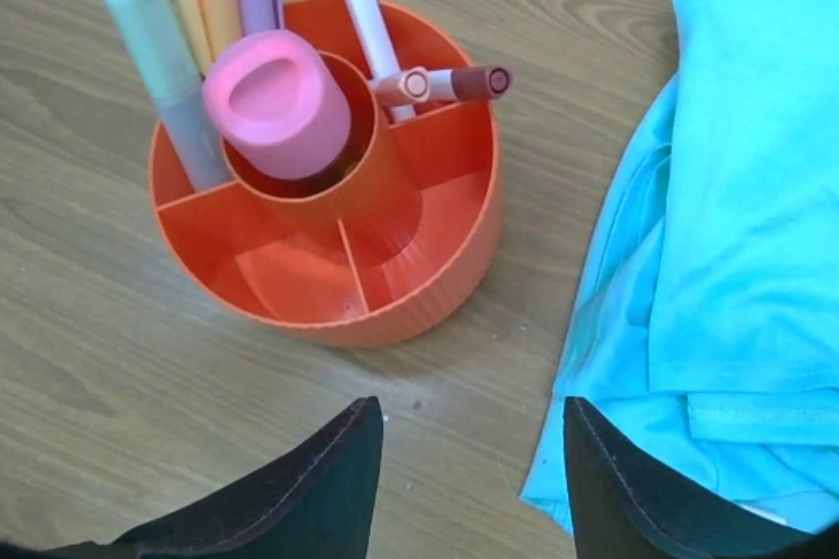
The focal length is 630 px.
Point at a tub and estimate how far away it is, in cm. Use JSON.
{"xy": [332, 198], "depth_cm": 23.9}
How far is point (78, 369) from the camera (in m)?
0.354
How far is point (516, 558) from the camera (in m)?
0.322
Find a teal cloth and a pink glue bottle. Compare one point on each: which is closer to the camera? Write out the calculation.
Teal cloth: at (814, 229), depth ≈ 32.1 cm
Pink glue bottle: at (277, 92), depth ≈ 20.2 cm
Depths: 20.2 < 32.1
Answer: pink glue bottle
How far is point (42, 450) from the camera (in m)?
0.347
